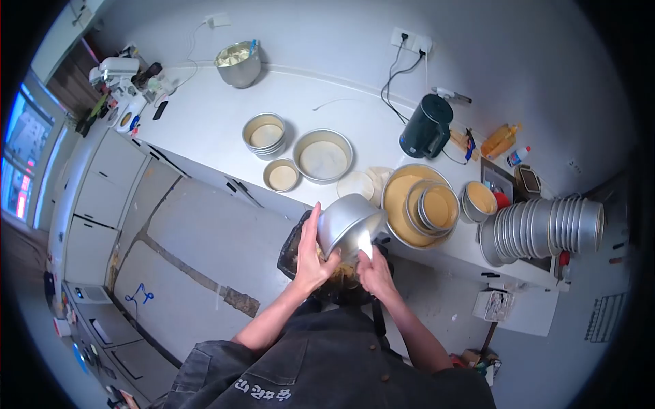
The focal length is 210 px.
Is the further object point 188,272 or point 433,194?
point 188,272

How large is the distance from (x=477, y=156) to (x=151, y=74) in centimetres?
246.2

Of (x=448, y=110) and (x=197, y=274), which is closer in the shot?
(x=448, y=110)

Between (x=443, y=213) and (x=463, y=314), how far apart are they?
143.2cm

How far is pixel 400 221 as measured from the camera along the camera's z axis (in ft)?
2.429

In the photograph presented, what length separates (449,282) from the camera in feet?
4.566

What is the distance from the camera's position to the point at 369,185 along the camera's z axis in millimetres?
758

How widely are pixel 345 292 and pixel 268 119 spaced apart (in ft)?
2.779

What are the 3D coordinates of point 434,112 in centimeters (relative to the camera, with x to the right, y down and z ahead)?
(39.4, -30.4, 61.5)

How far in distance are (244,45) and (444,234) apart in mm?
1269

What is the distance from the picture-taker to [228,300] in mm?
1393

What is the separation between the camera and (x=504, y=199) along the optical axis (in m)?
0.795

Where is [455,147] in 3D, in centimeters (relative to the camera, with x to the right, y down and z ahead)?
(65.0, -25.0, 85.3)

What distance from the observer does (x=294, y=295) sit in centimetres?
37.5

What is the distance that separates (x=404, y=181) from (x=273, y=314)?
0.675 metres

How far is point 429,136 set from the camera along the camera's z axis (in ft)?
2.280

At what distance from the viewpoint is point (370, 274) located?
43.4 centimetres

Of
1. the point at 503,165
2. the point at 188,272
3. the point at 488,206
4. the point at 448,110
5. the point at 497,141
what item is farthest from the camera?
the point at 188,272

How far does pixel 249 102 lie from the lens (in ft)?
3.448

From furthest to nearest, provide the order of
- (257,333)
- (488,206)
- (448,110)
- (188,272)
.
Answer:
(188,272) > (488,206) > (448,110) > (257,333)

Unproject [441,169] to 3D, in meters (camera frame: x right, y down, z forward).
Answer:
(0.530, -0.130, 0.821)

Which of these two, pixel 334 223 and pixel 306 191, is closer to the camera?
pixel 334 223

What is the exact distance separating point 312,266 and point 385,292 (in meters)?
0.173
